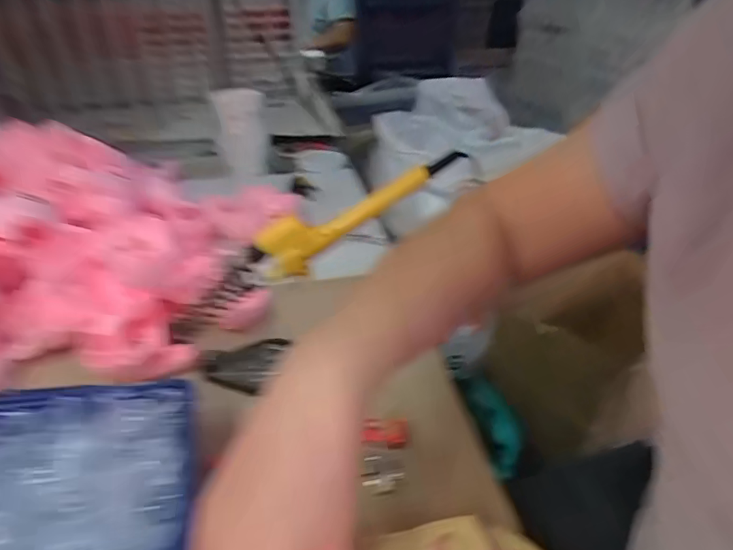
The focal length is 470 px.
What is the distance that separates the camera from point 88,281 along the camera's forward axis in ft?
1.449

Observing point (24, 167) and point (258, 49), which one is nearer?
point (24, 167)

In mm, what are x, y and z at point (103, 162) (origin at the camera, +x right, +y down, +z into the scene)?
(-316, -135, 569)

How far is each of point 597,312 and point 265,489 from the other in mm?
781

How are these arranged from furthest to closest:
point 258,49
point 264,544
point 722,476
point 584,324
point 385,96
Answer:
point 385,96, point 258,49, point 584,324, point 722,476, point 264,544

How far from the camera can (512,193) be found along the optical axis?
0.322m

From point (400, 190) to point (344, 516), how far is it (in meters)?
0.245

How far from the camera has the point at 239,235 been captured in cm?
68.1

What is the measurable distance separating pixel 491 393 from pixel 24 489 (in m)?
0.686

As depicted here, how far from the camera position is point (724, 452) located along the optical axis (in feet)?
0.697

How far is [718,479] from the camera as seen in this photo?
0.217 metres

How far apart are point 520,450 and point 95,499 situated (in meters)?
0.652

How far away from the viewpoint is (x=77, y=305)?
1.438ft

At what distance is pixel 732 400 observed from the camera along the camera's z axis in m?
0.209

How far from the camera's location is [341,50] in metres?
2.497

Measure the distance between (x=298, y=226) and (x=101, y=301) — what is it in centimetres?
21.1

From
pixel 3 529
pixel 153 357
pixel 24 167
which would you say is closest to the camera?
pixel 3 529

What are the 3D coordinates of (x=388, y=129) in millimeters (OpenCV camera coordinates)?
(47, -305, 995)

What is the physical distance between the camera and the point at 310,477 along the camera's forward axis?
194 mm

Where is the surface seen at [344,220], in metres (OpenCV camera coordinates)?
(-0.018, -0.044, 0.376)

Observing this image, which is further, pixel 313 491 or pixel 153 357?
pixel 153 357

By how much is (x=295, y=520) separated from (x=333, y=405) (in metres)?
0.046

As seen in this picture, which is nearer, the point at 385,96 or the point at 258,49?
the point at 258,49
